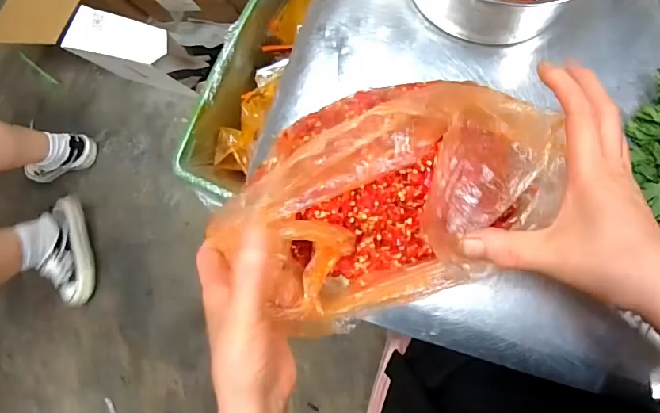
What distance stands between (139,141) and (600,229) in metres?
1.16

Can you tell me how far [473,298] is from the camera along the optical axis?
1.157ft

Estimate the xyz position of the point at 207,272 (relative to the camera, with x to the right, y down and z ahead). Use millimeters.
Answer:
(-84, 42, 324)

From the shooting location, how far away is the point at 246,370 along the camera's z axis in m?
0.27

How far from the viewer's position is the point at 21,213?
163.6 cm

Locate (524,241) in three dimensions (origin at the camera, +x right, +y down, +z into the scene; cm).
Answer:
(10.1, 1.6, 24.1)

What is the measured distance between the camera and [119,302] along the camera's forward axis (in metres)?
1.20

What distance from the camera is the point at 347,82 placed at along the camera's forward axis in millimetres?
387

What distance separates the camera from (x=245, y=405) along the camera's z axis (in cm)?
27.1

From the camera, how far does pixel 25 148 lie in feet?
3.05

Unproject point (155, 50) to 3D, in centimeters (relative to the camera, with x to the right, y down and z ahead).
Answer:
(-35.0, -31.9, 90.0)

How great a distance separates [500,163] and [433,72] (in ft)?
0.48

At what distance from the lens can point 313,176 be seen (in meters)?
0.33

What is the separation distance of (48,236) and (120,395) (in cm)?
47.3

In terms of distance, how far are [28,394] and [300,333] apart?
4.643ft

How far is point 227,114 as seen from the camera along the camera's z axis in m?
0.71
